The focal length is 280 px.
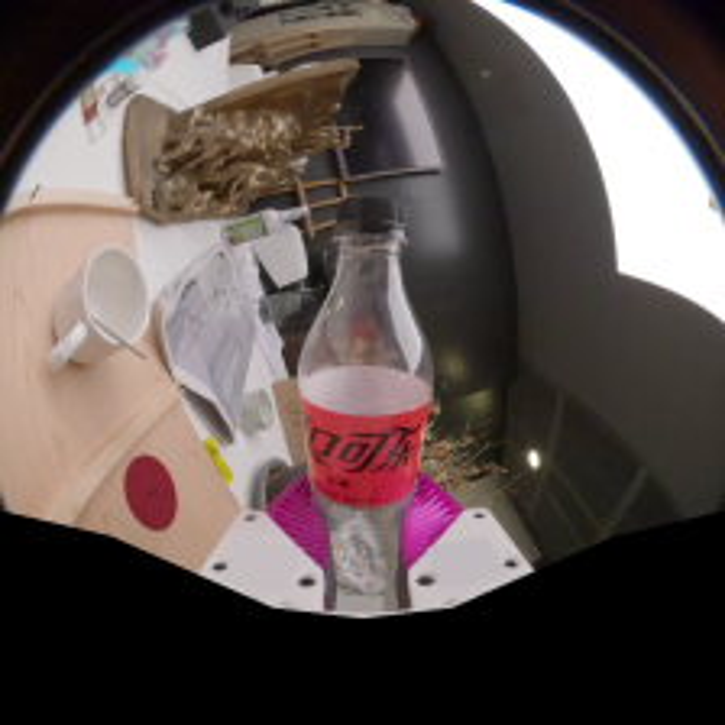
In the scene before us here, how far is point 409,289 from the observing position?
240.0 centimetres

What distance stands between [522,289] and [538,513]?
109.90 inches

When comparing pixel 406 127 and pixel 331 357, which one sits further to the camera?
pixel 406 127

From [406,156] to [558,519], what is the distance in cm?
402.5

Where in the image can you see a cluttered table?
(66, 276)

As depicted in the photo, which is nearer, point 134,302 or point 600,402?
point 134,302

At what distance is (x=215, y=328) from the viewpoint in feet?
1.584

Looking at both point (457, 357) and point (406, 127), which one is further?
point (457, 357)

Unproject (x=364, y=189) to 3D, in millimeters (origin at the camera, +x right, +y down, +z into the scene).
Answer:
(-1, -1413, 2023)

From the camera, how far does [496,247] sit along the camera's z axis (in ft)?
7.608

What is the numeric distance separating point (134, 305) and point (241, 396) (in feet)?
1.148

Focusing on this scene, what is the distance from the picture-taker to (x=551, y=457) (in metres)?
2.407

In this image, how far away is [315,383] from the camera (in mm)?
94

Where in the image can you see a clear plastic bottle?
(360, 390)

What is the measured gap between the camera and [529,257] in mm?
2105

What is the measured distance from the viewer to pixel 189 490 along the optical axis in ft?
0.971

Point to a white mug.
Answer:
(108,302)

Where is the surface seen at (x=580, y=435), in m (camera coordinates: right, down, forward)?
(1.966, 0.675, 1.920)

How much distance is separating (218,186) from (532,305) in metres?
2.646

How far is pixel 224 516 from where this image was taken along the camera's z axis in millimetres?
354
